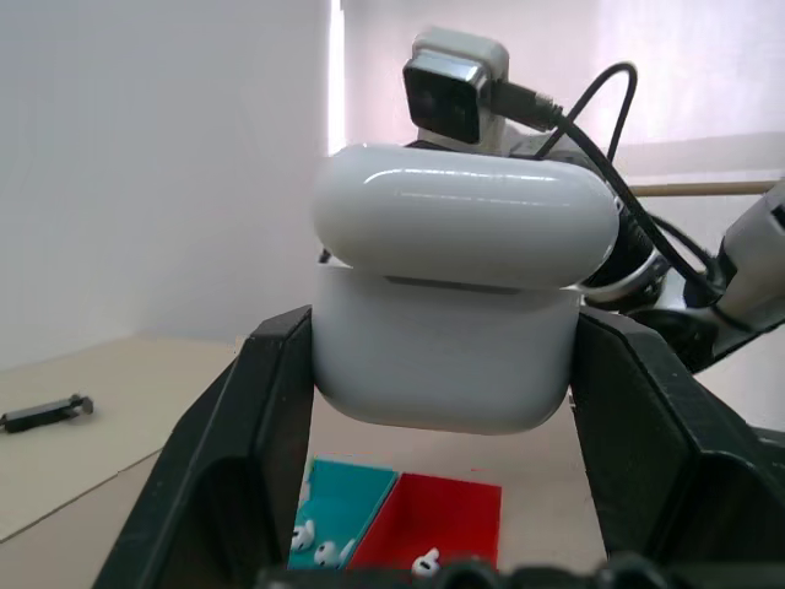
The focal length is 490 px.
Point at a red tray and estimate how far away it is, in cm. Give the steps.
Pixel: (464, 534)
Opposite edges: (374, 520), (499, 524)
Apparent size = √((499 − 374)² + (524 − 520)²) = 125 px
Actual size ≈ 8.5 cm
Distance = focal length × actual size / apparent size = 490 × 8.5 / 125 = 33.3 cm
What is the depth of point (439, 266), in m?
0.079
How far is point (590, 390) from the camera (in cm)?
8.5
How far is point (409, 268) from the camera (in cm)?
8.1
